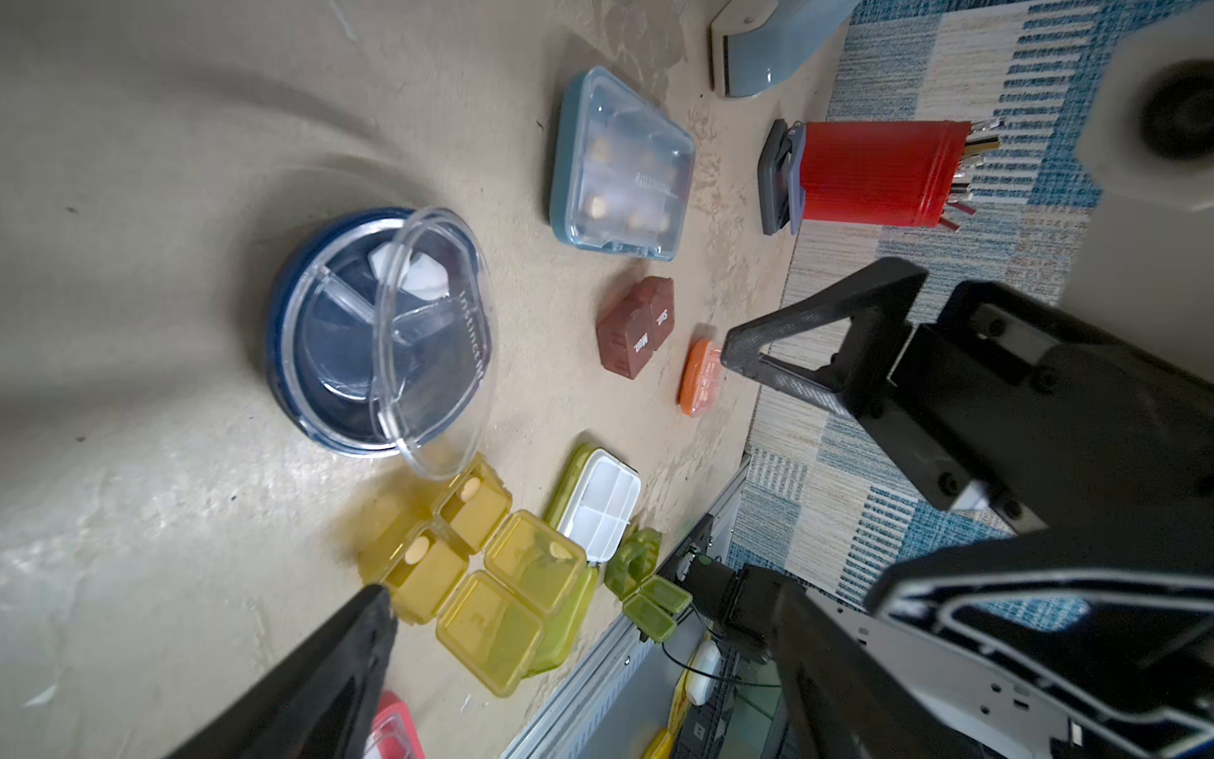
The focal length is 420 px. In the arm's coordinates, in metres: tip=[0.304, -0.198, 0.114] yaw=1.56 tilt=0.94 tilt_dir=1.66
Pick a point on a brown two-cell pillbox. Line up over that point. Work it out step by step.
Brown two-cell pillbox: pixel (636, 330)
Spot straight below the gripper: (371, 463)
Gap right in the picture ≈ 0.147 m
Gap up in the picture ≈ 0.011 m
Picture right, in the arm's axes = (cos(yaw), sin(yaw)) = (cos(1.56), sin(1.56)) = (0.011, 1.000)
Picture up, in the arm's axes = (-sin(yaw), cos(yaw)) = (-1.000, 0.011)
Move = gap right × picture right + gap up × picture up = 0.147 × (0.011, 1.000) + 0.011 × (-1.000, 0.011) = (-0.009, 0.147) m
Target = tip + move = (0.304, -0.198) + (-0.009, 0.147) = (0.295, -0.051) m
Distance to move = √((-0.009)² + 0.147²) = 0.147 m
Lined up to begin with (within 0.02 m)? 0.147 ≥ 0.02, so no
